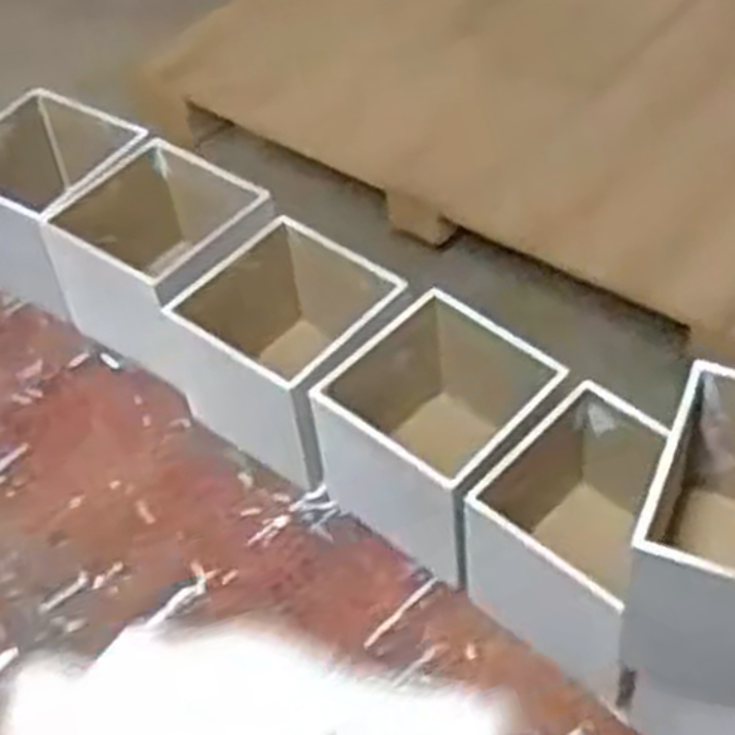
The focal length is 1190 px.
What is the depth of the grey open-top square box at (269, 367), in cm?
79.3
